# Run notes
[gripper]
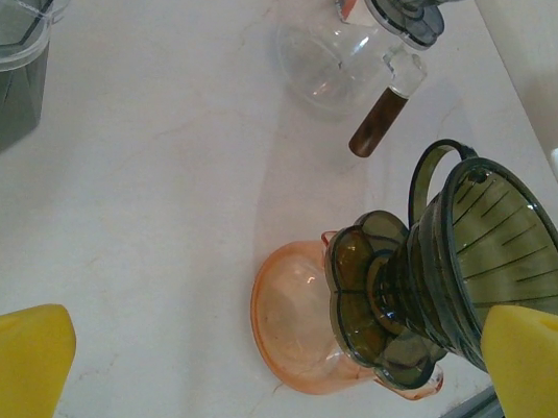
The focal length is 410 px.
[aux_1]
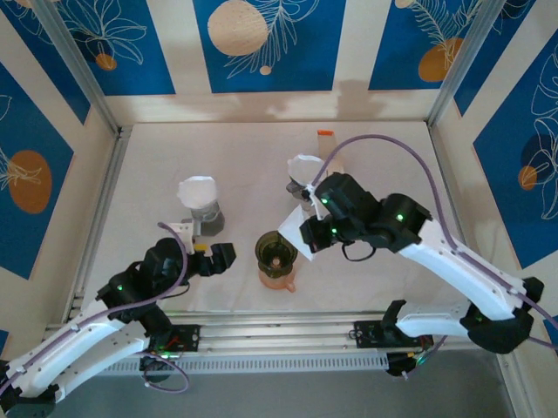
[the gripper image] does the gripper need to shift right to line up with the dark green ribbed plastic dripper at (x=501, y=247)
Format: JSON {"estimate": true}
